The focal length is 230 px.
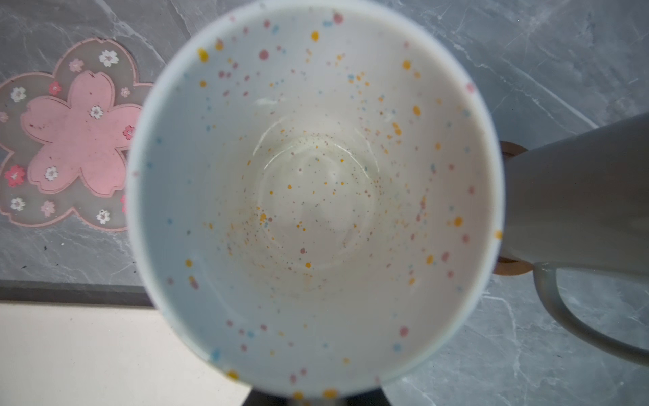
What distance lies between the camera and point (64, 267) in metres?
0.178

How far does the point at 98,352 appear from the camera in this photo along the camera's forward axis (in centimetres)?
17.2

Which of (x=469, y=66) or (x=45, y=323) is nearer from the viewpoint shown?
(x=45, y=323)

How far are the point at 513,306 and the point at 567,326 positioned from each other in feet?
0.188

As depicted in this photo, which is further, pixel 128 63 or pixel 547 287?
pixel 128 63

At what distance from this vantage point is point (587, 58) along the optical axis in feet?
0.758

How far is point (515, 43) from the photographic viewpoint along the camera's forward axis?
227mm

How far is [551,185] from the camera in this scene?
127mm

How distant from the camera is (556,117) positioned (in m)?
0.222

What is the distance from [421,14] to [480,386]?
12.56 inches

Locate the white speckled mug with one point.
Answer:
(316,196)

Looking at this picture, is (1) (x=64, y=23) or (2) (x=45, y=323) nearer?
(2) (x=45, y=323)

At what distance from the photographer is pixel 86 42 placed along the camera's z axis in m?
0.197

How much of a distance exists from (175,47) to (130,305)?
20.6 centimetres

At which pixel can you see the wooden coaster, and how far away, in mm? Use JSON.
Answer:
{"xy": [510, 272], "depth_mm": 192}

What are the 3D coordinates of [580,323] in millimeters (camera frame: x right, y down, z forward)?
(165, 74, 142)

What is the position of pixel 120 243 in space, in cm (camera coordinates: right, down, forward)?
(-15.7, 3.5, 18.3)

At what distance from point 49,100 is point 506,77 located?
41.1cm

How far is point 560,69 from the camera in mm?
228
